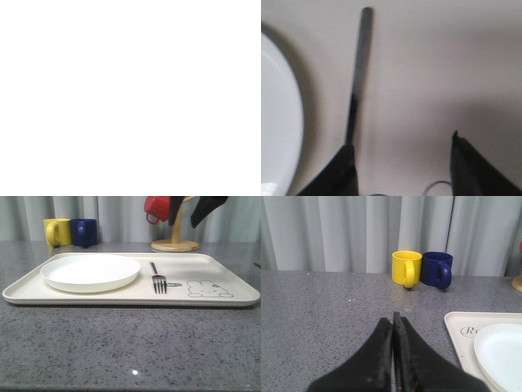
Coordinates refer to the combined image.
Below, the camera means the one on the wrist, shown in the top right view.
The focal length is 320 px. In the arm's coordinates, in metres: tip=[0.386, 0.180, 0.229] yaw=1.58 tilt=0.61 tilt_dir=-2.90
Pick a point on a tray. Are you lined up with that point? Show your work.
Tray: pixel (491, 20)
Going straight down, the gripper lands at: (430, 159)
Error right in the picture ≈ 0.048 m
Error up in the picture ≈ 0.099 m
Picture right, in the arm's axes = (cos(yaw), sin(yaw)) = (cos(1.58), sin(1.58)) = (-0.009, 1.000)
Picture up, in the arm's axes = (-sin(yaw), cos(yaw)) = (-1.000, -0.009)
Move = error right × picture right + error up × picture up = 0.048 × (-0.009, 1.000) + 0.099 × (-1.000, -0.009) = (-0.099, 0.047) m
Target = tip + move = (0.386, 0.180) + (-0.099, 0.047) = (0.287, 0.227) m
Distance to move = √((-0.099)² + 0.047²) = 0.110 m
Lined up (within 0.02 m)? 0.110 ≥ 0.02, so no
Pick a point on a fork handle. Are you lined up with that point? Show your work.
Fork handle: pixel (362, 53)
Going straight down, the gripper lands at: (430, 159)
Error right in the picture ≈ -0.048 m
Error up in the picture ≈ 0.078 m
Picture right, in the arm's axes = (cos(yaw), sin(yaw)) = (cos(1.58), sin(1.58)) = (-0.009, 1.000)
Picture up, in the arm's axes = (-sin(yaw), cos(yaw)) = (-1.000, -0.009)
Move = error right × picture right + error up × picture up = -0.048 × (-0.009, 1.000) + 0.078 × (-1.000, -0.009) = (-0.078, -0.049) m
Target = tip + move = (0.386, 0.180) + (-0.078, -0.049) = (0.308, 0.131) m
Distance to move = √((-0.078)² + (-0.049)²) = 0.092 m
Lined up (within 0.02 m)? 0.092 ≥ 0.02, so no
